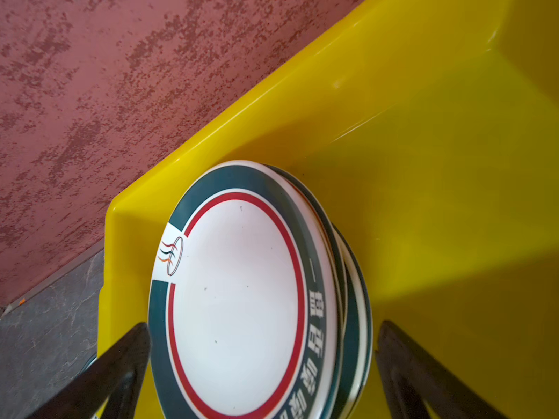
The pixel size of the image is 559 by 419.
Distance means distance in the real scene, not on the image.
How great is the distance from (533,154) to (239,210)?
200 mm

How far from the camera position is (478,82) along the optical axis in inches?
7.46

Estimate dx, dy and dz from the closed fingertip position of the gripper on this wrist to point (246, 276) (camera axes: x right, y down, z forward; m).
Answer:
(-0.015, -0.004, 0.073)

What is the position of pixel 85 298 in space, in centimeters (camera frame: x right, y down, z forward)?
(-33.2, 14.1, 37.5)

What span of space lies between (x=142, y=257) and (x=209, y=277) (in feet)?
0.28

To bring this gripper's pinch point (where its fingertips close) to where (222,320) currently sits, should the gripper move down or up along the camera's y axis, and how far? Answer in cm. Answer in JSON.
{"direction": "down", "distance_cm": 3.0}

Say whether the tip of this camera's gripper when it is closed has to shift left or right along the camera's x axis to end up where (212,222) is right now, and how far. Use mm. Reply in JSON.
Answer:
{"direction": "left", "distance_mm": 48}

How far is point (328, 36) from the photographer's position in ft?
0.48

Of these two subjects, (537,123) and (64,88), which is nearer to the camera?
(537,123)

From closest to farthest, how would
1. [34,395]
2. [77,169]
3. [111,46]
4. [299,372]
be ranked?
[299,372], [111,46], [77,169], [34,395]

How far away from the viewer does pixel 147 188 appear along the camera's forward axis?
20.6cm

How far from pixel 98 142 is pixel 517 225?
37.6 cm

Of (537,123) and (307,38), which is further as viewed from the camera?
(307,38)

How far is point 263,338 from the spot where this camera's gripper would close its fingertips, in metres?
0.06

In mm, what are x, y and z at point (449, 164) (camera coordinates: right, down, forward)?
(126, -32, 187)

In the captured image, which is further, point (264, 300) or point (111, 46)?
point (111, 46)

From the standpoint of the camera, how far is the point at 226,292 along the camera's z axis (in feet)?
0.58

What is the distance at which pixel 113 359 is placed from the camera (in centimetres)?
7.0

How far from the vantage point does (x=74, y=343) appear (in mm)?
358

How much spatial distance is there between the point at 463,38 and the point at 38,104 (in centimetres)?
34.8

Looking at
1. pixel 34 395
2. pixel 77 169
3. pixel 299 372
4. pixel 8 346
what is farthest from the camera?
pixel 8 346

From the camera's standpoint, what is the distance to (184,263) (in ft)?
0.68

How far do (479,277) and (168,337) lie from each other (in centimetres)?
23.4

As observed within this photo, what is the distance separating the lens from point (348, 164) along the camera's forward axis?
220 millimetres

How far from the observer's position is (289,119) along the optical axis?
18.5 cm

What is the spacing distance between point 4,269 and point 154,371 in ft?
1.59

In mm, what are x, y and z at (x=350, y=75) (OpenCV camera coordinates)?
(49, -88, 167)
